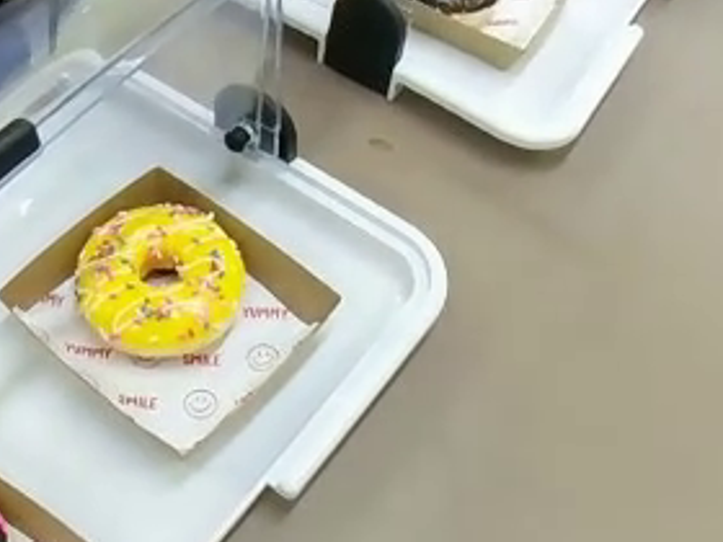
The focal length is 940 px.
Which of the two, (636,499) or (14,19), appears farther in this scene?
(636,499)

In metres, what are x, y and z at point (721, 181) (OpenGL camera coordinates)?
(0.268, 0.068, -0.659)

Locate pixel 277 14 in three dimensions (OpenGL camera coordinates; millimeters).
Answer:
(-41, 133, -471)

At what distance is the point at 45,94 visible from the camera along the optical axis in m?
0.363

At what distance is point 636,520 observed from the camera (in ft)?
1.644

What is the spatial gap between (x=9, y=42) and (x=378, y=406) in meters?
0.274

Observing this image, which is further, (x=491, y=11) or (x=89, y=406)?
(x=491, y=11)

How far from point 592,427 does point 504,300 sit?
0.309 ft

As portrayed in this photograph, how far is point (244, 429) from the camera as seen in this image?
483mm

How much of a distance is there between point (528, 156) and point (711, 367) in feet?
0.619

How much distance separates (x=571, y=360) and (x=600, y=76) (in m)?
0.228

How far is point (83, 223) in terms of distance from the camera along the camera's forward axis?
510 millimetres

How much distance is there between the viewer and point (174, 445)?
0.468 m

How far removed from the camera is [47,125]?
0.356 m

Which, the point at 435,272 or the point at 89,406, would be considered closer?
the point at 89,406

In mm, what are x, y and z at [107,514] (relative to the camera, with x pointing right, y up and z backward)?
(-127, -123, -448)

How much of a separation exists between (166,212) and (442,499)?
221mm

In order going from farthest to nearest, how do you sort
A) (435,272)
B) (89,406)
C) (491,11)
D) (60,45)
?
(491,11) → (435,272) → (89,406) → (60,45)

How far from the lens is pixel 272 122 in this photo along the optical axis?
1.746 ft

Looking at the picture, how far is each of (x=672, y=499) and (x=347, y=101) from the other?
336 mm

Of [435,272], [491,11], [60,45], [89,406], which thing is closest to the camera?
[60,45]

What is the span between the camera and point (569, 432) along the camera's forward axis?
0.525m

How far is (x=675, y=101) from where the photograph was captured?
27.47 inches
